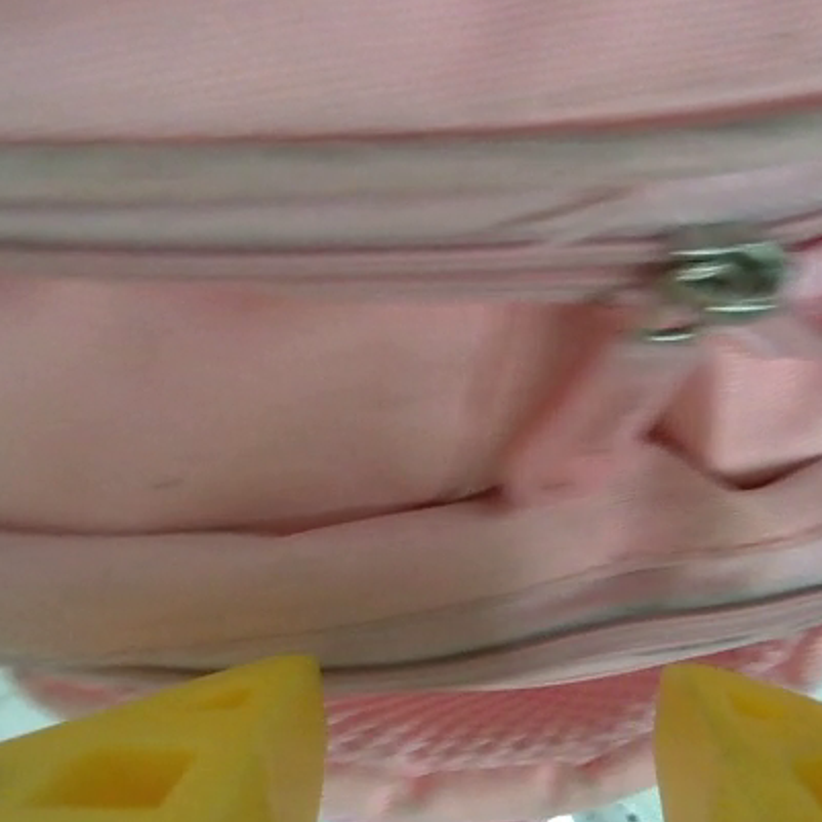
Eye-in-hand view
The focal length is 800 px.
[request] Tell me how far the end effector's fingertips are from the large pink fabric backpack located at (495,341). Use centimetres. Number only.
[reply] 4.3
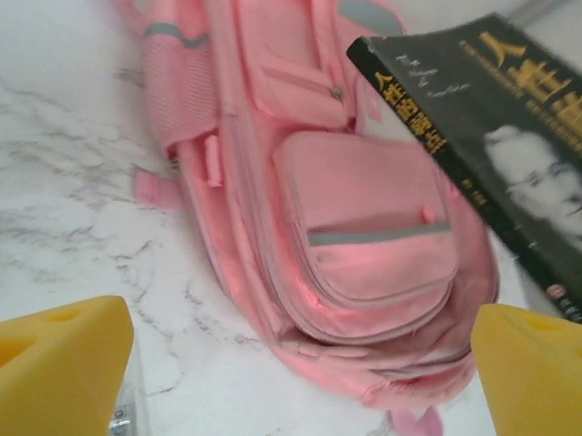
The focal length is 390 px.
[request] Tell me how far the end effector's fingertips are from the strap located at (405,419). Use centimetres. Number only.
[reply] 33.7
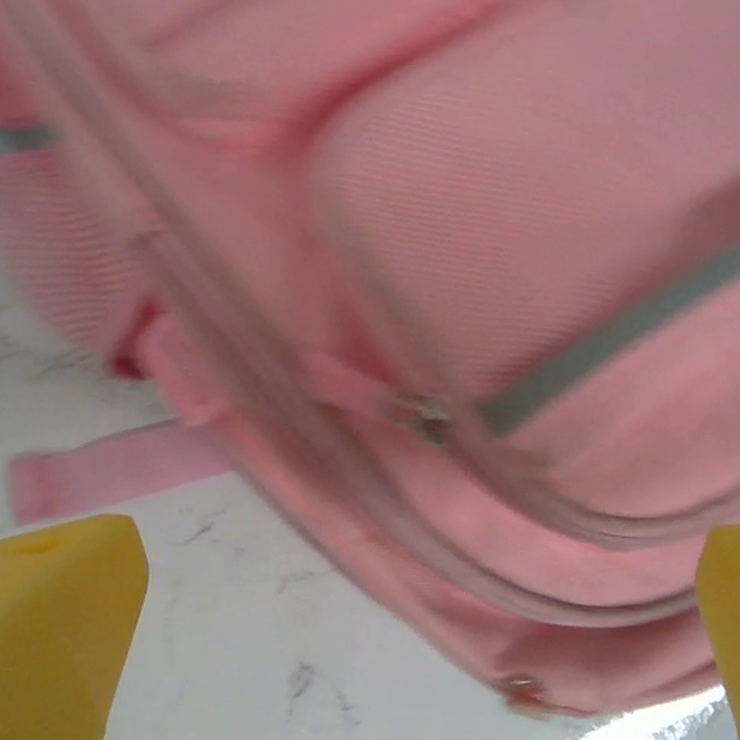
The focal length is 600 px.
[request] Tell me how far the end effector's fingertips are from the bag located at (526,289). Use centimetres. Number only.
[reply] 8.2
